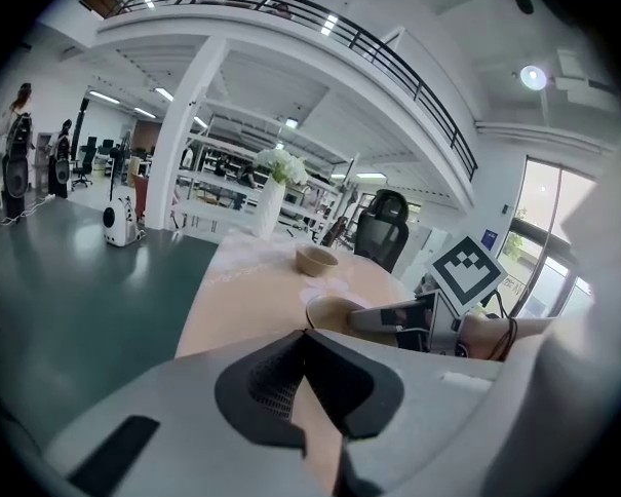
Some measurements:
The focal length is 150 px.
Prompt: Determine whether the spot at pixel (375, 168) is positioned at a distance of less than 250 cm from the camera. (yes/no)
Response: no

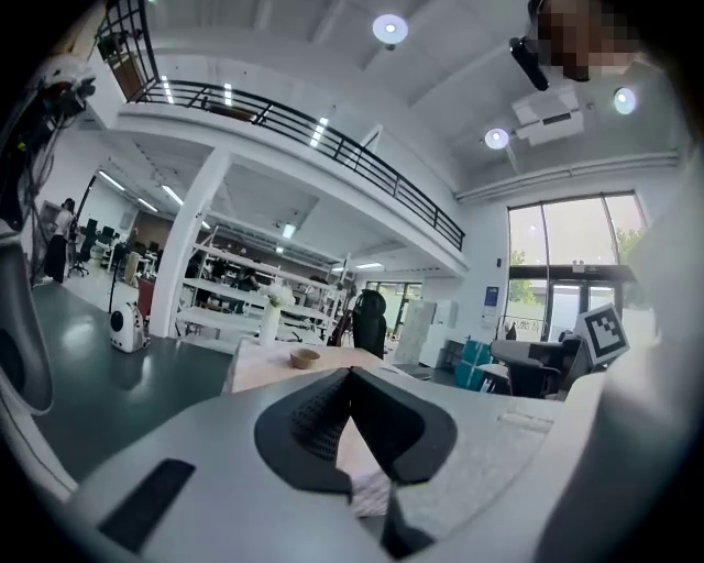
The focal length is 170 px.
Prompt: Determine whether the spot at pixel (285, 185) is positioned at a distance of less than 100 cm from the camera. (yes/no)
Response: no

